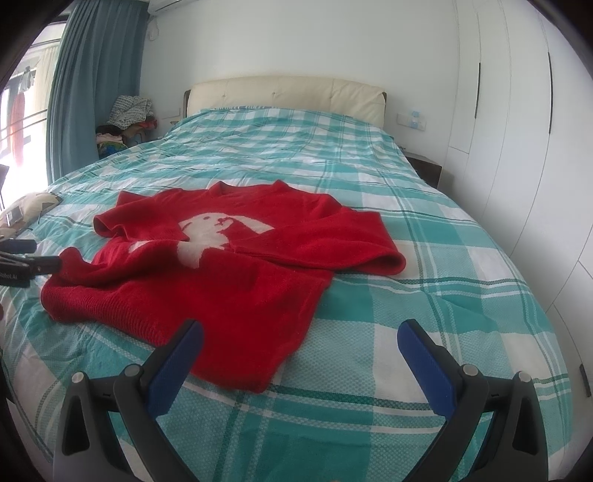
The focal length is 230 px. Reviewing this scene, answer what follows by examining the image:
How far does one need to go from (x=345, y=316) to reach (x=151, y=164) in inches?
34.65

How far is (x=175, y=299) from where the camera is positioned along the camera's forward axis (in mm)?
192

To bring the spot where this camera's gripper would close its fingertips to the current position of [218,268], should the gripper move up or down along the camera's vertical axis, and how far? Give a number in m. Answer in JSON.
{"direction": "up", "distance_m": 0.023}

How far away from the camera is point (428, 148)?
159.3cm

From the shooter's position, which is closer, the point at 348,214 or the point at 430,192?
the point at 348,214

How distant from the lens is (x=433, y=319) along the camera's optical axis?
0.21 metres

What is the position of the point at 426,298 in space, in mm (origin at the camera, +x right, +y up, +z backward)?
(148, -51, -235)

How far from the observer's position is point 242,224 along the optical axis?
0.35m

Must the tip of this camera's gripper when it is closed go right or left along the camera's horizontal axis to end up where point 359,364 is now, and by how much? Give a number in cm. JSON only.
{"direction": "right", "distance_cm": 4.7}

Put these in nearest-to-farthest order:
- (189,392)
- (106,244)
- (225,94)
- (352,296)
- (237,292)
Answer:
(189,392), (237,292), (352,296), (106,244), (225,94)

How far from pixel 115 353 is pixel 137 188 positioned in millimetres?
496

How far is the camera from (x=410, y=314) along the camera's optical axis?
0.21 meters

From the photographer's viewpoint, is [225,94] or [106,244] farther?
[225,94]

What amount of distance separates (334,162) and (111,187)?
730 mm

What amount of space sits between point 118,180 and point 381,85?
188.0 centimetres

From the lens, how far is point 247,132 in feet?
4.19

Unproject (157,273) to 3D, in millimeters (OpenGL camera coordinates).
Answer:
(-158, -20, -217)

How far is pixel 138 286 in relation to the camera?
192mm

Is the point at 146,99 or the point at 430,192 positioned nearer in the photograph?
the point at 430,192

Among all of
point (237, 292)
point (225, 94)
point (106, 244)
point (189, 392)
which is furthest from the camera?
point (225, 94)

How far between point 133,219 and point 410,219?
0.49m

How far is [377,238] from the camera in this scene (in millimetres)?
297

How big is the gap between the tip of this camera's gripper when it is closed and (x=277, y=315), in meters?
0.07

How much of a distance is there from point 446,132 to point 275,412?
2.20 metres

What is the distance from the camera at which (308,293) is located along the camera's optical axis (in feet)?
0.69

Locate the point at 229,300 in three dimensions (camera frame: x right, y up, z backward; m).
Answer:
(-0.065, -0.042, -0.203)

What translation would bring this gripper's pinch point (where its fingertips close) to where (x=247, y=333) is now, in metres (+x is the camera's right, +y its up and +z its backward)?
(-0.044, -0.028, -0.047)
